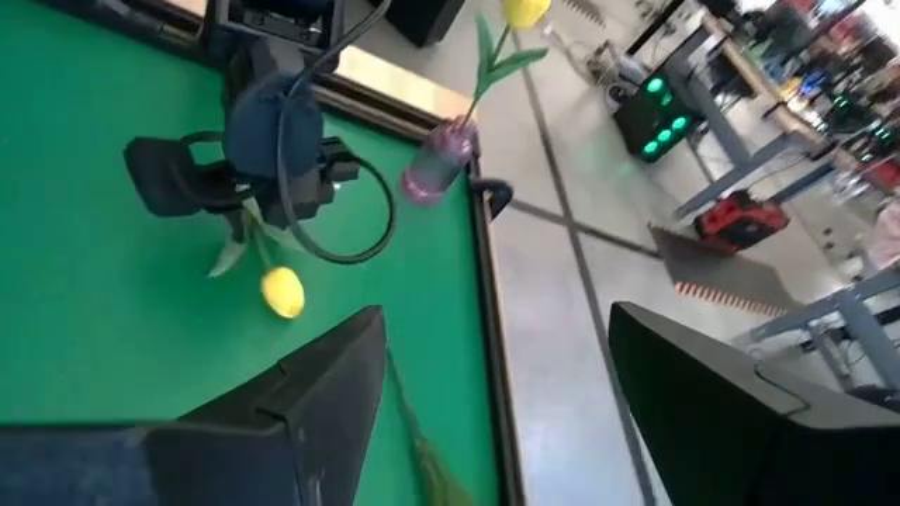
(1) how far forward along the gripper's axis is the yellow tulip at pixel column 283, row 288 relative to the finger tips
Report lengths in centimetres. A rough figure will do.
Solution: 29 centimetres.
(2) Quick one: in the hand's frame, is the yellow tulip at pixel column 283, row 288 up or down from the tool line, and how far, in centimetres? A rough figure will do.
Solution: 13 centimetres down.
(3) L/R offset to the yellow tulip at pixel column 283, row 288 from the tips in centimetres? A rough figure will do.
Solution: 17 centimetres left.
